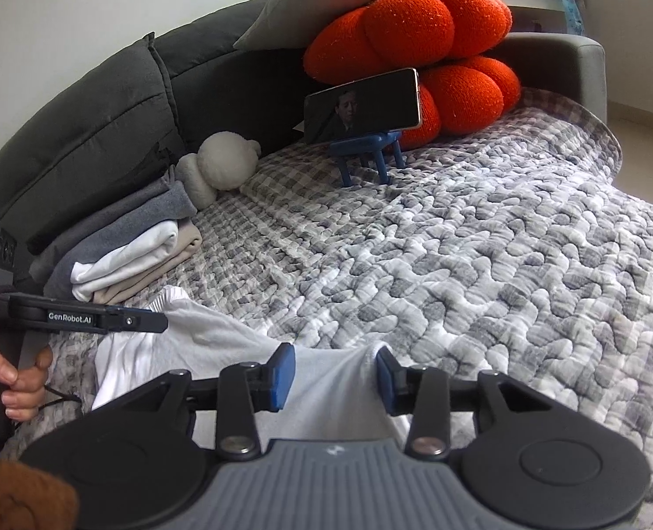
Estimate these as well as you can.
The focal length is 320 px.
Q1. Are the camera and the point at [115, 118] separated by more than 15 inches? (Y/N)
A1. Y

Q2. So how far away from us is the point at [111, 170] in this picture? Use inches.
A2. 21.0 inches

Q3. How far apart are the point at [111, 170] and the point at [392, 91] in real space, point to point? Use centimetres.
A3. 54.8 centimetres

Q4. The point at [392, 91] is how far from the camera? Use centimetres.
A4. 32.7 centimetres

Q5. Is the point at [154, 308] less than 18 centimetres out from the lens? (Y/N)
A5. N

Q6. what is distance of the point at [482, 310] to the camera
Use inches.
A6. 6.8 inches

